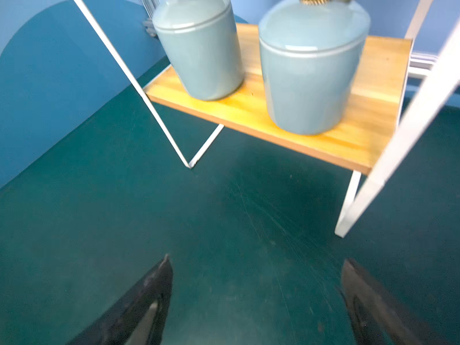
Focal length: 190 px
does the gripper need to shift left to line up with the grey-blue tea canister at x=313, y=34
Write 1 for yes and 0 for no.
0

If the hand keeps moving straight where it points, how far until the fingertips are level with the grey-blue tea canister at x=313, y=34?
85 millimetres

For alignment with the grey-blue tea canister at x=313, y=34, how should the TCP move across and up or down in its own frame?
right: 38 millimetres, then up: 102 millimetres

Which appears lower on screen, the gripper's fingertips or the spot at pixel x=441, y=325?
the spot at pixel x=441, y=325

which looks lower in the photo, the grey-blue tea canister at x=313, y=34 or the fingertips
the fingertips

